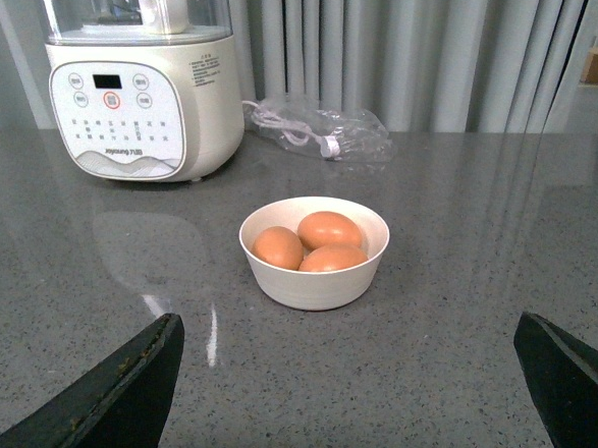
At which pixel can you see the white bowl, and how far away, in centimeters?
(313, 282), 27.5 centimeters

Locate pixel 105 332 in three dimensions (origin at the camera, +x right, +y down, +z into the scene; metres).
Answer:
(-0.138, 0.078, 0.289)

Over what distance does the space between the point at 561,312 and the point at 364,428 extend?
7.38 inches

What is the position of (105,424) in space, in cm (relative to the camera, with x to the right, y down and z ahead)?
(-3.3, 3.4, 6.8)

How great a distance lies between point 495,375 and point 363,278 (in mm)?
105

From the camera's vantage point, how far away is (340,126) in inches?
22.71

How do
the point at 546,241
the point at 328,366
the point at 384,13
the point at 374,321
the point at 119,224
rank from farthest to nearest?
the point at 384,13 → the point at 119,224 → the point at 546,241 → the point at 374,321 → the point at 328,366

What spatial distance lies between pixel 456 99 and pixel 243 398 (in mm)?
619

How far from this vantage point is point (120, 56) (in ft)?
1.374

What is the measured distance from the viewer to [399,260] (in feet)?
1.188

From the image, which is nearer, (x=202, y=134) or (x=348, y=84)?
(x=202, y=134)

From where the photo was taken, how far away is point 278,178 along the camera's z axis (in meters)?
0.533

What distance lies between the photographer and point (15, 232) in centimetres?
41.9

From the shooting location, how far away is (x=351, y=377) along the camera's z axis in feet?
0.820

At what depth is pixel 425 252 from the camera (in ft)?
1.225

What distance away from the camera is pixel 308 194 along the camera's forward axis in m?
0.489

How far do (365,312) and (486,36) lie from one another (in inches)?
21.68

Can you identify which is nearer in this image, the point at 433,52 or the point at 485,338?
the point at 485,338
